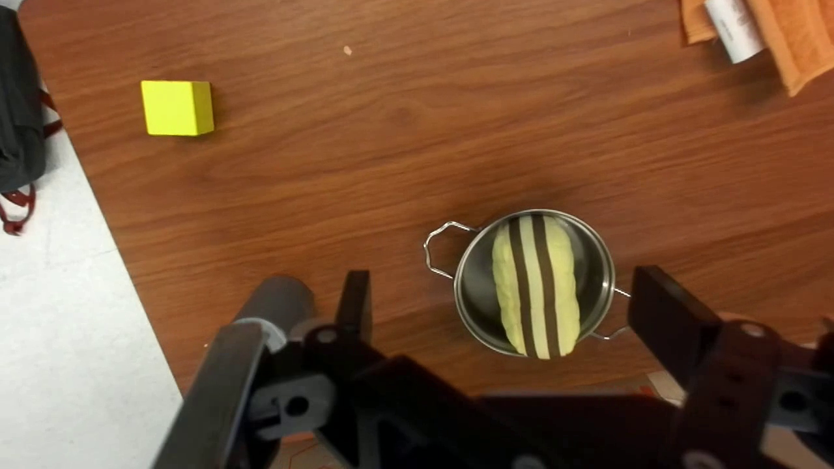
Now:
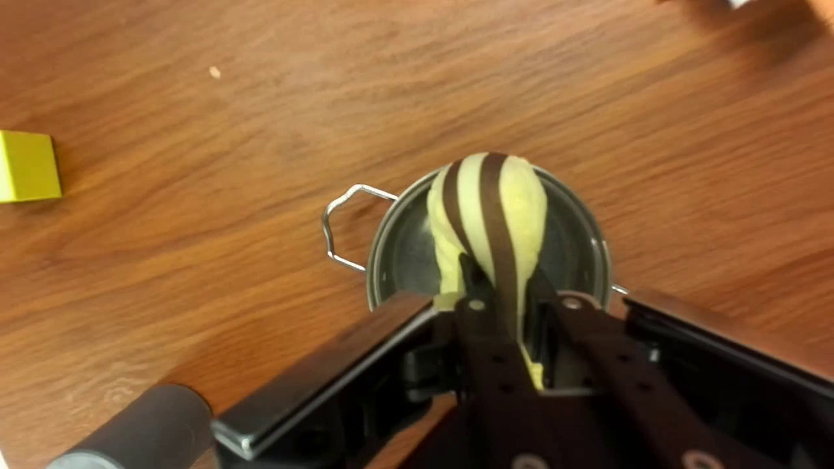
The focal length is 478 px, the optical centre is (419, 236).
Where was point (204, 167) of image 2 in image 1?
[330, 122]
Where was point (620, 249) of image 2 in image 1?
[620, 217]
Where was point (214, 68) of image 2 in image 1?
[347, 47]
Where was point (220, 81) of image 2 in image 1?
[351, 58]
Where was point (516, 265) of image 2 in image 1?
moved
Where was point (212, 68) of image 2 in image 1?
[346, 47]
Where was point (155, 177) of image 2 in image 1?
[290, 125]
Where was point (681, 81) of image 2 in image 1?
[685, 106]
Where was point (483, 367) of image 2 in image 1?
on the gripper
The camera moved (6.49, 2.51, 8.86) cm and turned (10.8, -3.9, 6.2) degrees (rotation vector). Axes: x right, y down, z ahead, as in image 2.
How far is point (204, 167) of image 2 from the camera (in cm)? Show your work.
Same point in image 1: (330, 122)
Lens distortion: small
With the camera's turn undone = (330, 122) rotated by (-10.8, 3.9, -6.2) degrees = (359, 223)
Disparity in x = 359 − 204 = 155 px
Pixels from centre = 359 − 419 = -60 px
Depth = (focal length × move right − pixels from centre × move ahead) ÷ disparity = (478 × 6.49 − (-60) × 8.86) ÷ 155 = (3102.22 − (-531.6)) ÷ 155 = 3633.82 ÷ 155 = 23.4 cm
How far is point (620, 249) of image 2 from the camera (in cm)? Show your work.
Same point in image 1: (620, 217)
Lens distortion: small
With the camera's turn undone = (620, 217) rotated by (-10.8, 3.9, -6.2) degrees = (662, 284)
Disparity in x = 662 − 620 = 42 px
Pixels from centre = 662 − 419 = 243 px
Depth = (focal length × move right − pixels from centre × move ahead) ÷ disparity = (478 × 6.49 − 243 × 8.86) ÷ 42 = (3102.22 − 2152.98) ÷ 42 = 949.24 ÷ 42 = 22.6 cm
